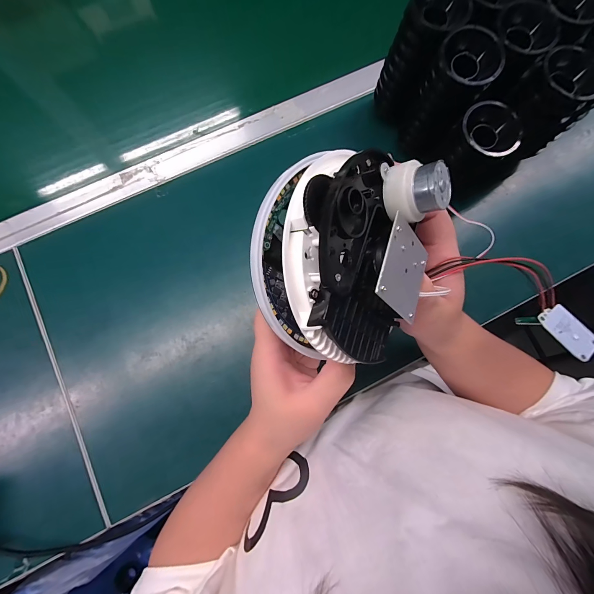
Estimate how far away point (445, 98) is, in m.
0.282
